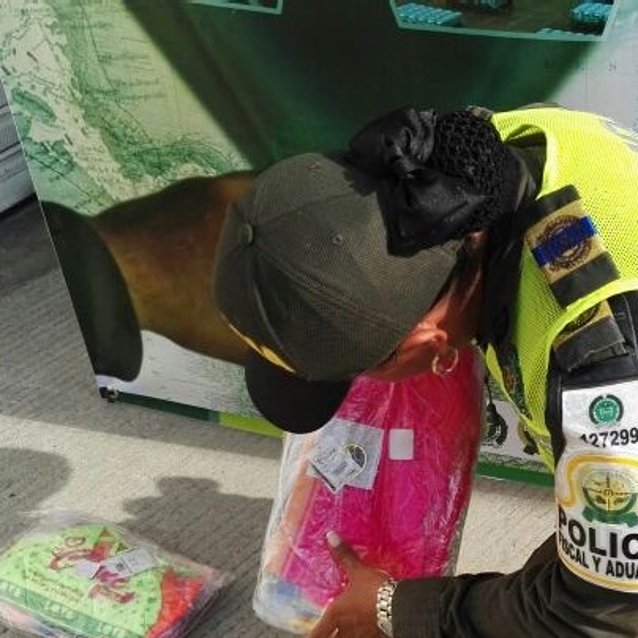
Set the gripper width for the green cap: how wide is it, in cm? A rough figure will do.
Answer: 20
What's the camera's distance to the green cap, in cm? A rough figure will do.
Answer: 161
